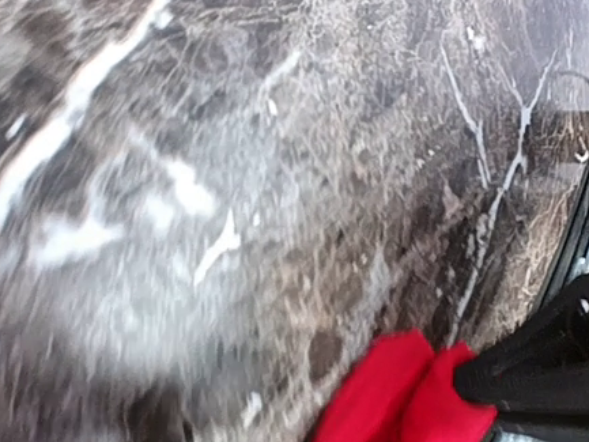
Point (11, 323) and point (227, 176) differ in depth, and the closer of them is point (11, 323).
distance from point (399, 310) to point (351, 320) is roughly 0.027 m
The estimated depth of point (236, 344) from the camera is 0.113 m.
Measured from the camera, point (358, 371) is 0.146 m away.
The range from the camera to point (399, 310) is 0.161 m.
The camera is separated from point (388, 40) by 0.147 m.
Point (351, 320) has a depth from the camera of 0.143 m.
